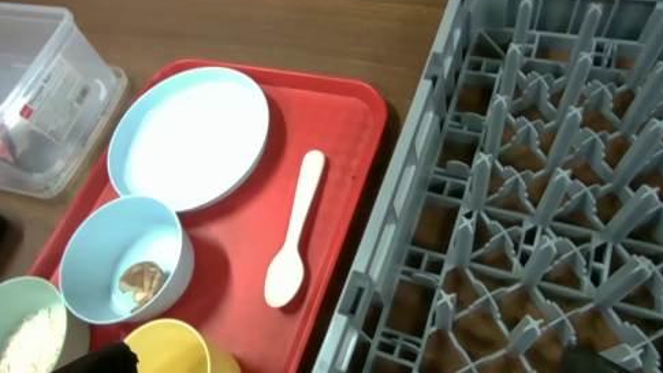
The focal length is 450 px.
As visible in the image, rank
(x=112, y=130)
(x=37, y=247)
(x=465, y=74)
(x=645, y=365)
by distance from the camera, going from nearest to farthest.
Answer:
(x=645, y=365)
(x=465, y=74)
(x=37, y=247)
(x=112, y=130)

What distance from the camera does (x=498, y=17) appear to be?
0.44 m

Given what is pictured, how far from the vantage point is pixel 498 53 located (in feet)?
1.46

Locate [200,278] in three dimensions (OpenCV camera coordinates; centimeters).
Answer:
(-12.1, 8.5, 41.2)

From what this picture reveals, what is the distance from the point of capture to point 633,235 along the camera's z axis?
33.5 cm

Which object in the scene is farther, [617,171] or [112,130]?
[112,130]

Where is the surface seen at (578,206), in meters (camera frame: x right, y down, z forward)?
(0.200, 0.017, 0.350)

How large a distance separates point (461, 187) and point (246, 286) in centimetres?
21.0

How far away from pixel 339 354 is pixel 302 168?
0.21 metres

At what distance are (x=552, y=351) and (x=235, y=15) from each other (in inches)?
20.57

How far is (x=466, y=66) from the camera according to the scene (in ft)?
1.45

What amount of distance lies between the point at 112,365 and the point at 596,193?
14.85 inches

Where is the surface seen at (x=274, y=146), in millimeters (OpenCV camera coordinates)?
(-59, -41, 465)

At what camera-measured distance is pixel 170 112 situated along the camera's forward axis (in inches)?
20.38

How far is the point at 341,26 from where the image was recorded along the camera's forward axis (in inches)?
21.01

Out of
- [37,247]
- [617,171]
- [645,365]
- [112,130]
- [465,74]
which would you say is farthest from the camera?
[112,130]

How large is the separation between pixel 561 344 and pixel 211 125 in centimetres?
39.6

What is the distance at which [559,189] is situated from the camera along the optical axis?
1.049 ft

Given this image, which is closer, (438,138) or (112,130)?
(438,138)

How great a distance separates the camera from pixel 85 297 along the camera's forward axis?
0.39 metres

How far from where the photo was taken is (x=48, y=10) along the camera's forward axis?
495mm

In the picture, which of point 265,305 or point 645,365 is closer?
point 645,365

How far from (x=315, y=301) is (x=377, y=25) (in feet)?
1.08
